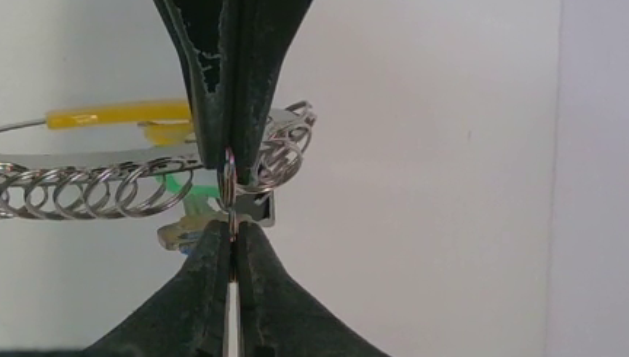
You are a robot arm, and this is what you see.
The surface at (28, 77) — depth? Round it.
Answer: 0.31 m
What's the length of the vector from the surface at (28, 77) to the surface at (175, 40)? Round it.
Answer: 0.22 m
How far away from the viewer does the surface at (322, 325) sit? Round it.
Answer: 0.09 m
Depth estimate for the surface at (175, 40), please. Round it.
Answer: 0.12 m
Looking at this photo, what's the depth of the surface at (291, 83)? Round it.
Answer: 0.44 m
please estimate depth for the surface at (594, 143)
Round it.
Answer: 0.71 m
